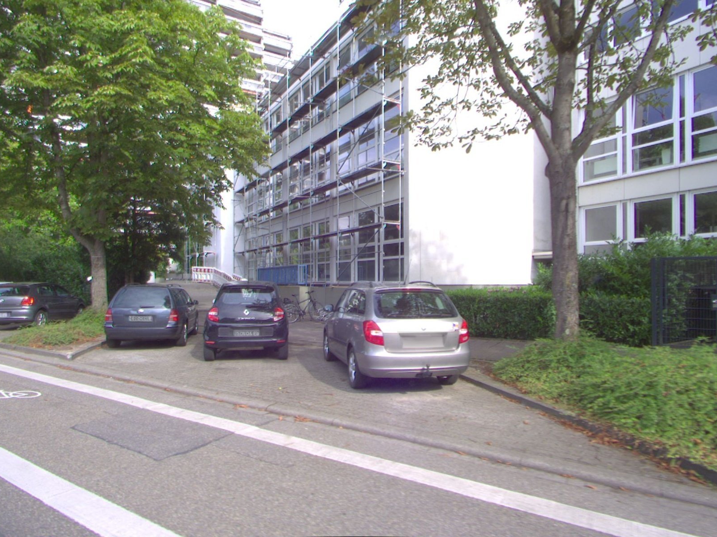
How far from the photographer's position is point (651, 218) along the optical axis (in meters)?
19.9

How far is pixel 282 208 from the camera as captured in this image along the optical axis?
24.3 metres

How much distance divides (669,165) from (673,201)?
133cm

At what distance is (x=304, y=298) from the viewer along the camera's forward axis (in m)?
18.9

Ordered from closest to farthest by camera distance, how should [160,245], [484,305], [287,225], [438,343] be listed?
[438,343] → [484,305] → [160,245] → [287,225]

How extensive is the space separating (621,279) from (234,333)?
29.2 feet

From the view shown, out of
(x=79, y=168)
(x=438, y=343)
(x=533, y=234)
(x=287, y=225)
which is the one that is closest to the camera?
(x=438, y=343)

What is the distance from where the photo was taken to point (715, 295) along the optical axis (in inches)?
346

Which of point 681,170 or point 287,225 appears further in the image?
point 287,225

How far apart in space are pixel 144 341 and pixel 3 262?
23010 millimetres

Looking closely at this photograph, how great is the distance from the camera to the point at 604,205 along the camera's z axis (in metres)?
16.5

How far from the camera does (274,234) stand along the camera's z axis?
1040 inches

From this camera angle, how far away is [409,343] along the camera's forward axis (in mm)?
5752

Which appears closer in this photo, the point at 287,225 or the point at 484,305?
the point at 484,305

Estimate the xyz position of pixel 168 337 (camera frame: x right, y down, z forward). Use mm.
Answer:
(-4215, 1464, 9689)

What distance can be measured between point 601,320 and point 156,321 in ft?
32.4

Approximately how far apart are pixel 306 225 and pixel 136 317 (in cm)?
1343

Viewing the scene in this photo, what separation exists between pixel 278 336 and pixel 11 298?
10.1 m

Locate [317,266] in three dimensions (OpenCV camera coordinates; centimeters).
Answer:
(-202, -12, 2125)

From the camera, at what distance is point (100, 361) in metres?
8.38

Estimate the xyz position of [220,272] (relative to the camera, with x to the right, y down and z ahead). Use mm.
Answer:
(-8616, 251, 27354)

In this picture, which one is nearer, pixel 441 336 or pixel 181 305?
pixel 441 336

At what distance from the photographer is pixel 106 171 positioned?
1317cm
